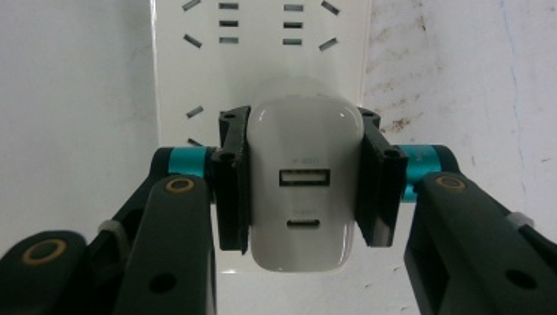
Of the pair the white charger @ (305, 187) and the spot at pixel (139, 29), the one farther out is the spot at pixel (139, 29).
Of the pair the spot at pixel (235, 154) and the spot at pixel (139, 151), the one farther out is the spot at pixel (139, 151).
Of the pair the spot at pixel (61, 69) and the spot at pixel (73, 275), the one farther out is the spot at pixel (61, 69).
